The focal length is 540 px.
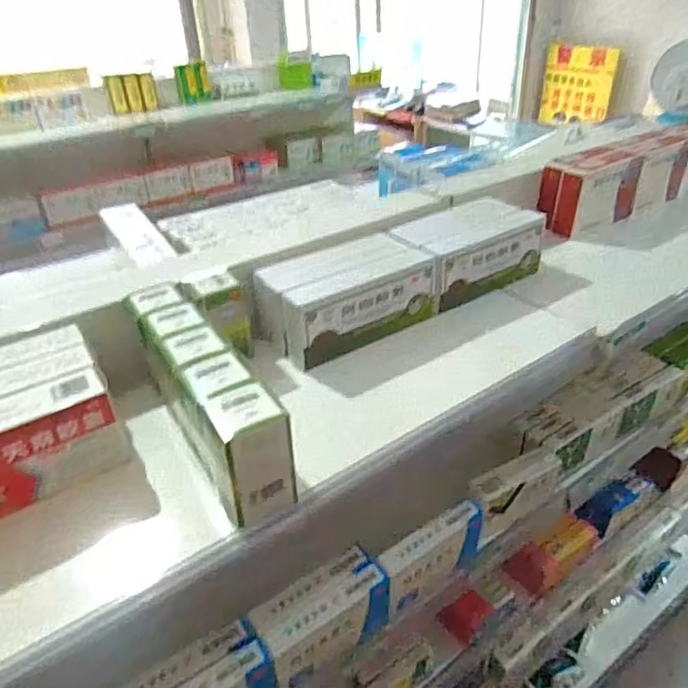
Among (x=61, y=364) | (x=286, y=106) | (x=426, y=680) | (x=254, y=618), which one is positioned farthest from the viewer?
(x=286, y=106)

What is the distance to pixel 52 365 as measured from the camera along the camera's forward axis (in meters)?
0.460

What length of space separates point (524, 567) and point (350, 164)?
1.642 metres

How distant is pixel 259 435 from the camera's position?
0.376 m

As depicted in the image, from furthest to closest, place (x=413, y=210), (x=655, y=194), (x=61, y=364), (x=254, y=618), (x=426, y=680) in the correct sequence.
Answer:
(x=655, y=194), (x=426, y=680), (x=413, y=210), (x=254, y=618), (x=61, y=364)

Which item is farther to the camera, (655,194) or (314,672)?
(655,194)

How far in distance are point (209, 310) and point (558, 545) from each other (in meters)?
0.722

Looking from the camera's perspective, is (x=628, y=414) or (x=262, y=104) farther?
(x=262, y=104)

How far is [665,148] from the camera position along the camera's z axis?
853mm

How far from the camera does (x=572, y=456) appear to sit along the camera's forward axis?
73.6 centimetres

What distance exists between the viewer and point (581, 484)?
756 millimetres

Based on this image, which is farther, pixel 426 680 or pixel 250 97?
pixel 250 97

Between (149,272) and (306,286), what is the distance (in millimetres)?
177

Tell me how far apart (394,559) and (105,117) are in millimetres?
1685

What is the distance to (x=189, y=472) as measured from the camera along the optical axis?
0.544m

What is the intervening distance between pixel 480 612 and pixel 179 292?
0.660 m

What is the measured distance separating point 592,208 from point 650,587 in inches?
46.83

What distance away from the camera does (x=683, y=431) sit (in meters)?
1.039

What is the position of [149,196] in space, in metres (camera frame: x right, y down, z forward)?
(-0.605, -0.458, 1.687)

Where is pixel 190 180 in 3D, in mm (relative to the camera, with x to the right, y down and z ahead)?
(-491, -522, 1738)

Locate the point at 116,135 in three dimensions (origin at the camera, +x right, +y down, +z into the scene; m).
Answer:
(-0.740, -0.680, 1.767)

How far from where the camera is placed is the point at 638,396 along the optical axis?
774mm

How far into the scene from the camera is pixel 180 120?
1843 millimetres
